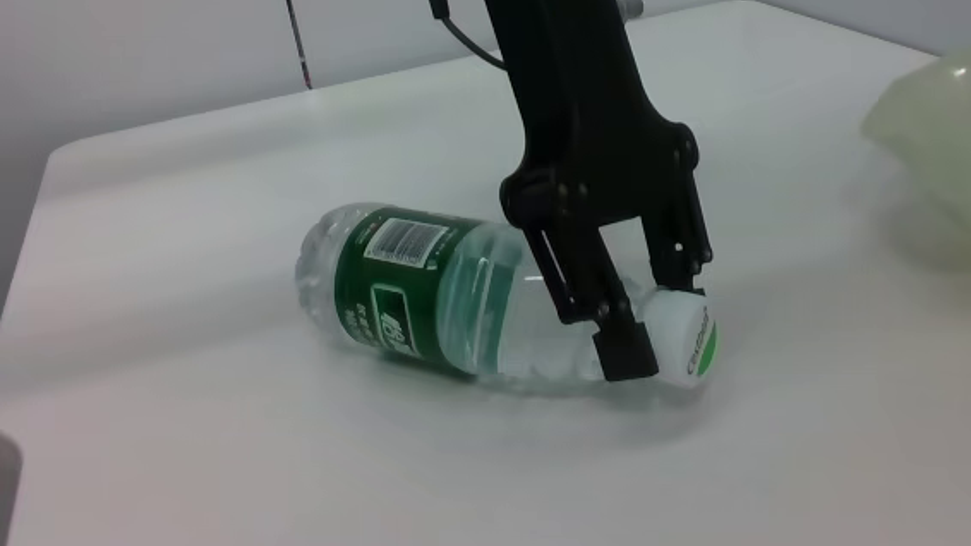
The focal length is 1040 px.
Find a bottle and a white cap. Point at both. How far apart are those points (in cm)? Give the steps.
Bottle: pixel (440, 291), depth ≈ 38.6 cm
White cap: pixel (680, 321), depth ≈ 35.7 cm
Difference across the image ≈ 8.6 cm
Depth difference = 38.6 - 35.7 = 2.9 cm
Distance = √(difference across the image² + depth difference²) = √(8.6² + 2.9²) = 9.1 cm
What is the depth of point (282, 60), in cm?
85.7
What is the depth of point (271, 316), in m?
0.491
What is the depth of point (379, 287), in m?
0.400
